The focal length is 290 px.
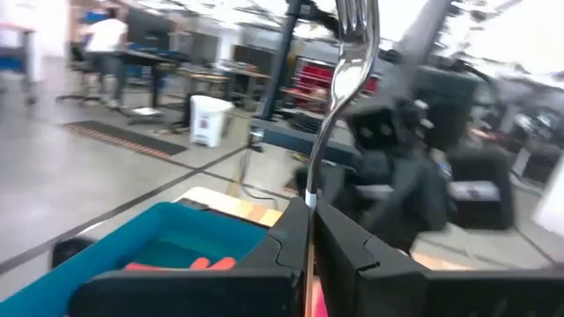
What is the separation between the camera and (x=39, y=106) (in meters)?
3.789

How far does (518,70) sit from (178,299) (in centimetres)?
548.6

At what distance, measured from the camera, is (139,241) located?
42.0 cm

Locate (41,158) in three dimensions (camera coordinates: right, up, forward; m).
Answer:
(-2.162, 0.029, 2.513)

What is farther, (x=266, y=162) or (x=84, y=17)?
(x=84, y=17)

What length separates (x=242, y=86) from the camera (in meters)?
5.162

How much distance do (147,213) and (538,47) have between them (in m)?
5.394

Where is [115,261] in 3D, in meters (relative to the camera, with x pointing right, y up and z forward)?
(-0.224, -0.134, 0.375)

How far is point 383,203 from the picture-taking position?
207mm

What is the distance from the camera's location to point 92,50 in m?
3.883

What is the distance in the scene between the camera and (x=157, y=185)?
99.26 inches

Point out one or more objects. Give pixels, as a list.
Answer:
- silver stem (310, 195)

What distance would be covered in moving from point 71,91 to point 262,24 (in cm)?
326.3

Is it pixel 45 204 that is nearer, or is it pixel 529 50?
pixel 45 204

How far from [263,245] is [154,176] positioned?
2.881 m

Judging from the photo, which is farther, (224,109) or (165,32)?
(165,32)

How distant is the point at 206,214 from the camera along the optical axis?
18.02 inches

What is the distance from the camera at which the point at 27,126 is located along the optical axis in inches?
121.43
